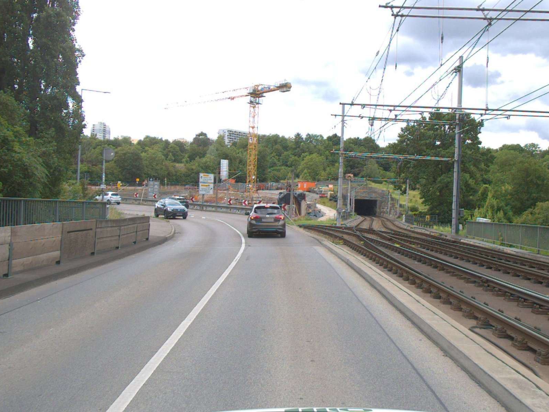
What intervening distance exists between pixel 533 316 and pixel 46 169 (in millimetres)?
18122

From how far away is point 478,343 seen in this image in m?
5.69

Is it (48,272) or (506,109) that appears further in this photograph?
(506,109)

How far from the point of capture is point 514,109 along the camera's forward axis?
1912 cm

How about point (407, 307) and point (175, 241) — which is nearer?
point (407, 307)

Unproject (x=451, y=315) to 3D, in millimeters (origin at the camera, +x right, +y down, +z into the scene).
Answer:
(2343, 1382, 7261)

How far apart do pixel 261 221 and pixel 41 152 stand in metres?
9.34

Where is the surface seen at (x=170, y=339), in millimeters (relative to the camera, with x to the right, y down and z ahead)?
(-1188, 1450, 6399)

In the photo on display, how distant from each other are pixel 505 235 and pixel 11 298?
22.1 metres

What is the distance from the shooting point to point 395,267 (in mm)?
13626

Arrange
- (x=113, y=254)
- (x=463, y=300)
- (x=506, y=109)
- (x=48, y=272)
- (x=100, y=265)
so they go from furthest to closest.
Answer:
1. (x=506, y=109)
2. (x=113, y=254)
3. (x=100, y=265)
4. (x=48, y=272)
5. (x=463, y=300)

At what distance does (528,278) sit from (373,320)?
7566 mm

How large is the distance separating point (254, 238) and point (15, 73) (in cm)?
1250

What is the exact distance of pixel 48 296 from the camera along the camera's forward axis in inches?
350

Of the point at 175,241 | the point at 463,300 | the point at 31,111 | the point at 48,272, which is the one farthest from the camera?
the point at 31,111

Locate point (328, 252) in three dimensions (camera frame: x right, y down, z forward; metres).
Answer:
(1.78, 1.47, 18.25)

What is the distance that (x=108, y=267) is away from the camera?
13.0 meters

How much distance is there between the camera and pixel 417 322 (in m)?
7.26

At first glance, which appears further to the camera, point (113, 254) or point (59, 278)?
point (113, 254)

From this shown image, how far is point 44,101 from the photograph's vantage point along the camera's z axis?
25.0 m

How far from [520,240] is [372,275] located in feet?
47.4

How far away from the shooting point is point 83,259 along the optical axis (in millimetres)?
12828

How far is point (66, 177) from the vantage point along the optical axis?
27.7m
